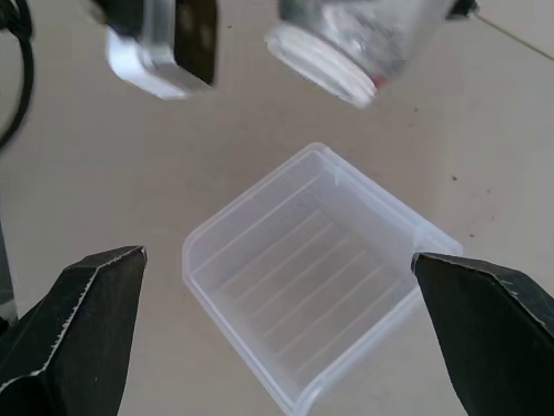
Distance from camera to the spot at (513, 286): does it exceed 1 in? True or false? true
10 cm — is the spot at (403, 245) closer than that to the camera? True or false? false
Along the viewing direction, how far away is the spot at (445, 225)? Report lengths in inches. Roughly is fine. Estimated at 10 in.
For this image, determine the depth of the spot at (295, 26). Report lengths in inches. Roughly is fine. I'd say 6 in.
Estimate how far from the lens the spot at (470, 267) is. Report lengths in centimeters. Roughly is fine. Approximately 8 cm.
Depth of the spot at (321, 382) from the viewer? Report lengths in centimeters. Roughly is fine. Estimated at 21 cm.
